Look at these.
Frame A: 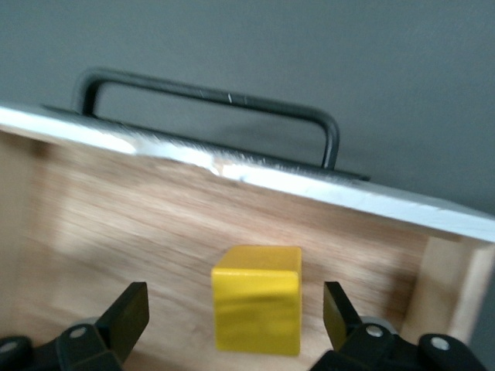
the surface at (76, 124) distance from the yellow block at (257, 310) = 0.136 metres.
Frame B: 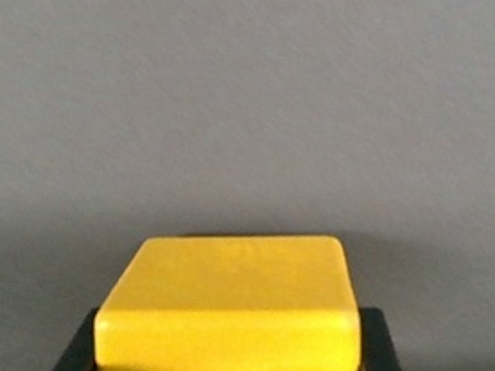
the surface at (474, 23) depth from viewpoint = 0.175 metres.
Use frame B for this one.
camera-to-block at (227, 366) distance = 0.135 metres.
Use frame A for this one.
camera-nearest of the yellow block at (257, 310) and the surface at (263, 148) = The yellow block at (257, 310).
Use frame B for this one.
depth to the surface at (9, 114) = 0.183 metres.
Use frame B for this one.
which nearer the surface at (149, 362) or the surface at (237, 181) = The surface at (149, 362).
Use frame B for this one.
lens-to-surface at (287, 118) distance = 0.181 metres.
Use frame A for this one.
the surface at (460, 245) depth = 0.153 metres.
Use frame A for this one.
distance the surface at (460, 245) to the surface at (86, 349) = 0.174 metres.
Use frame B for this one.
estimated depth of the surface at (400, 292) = 0.189 metres.
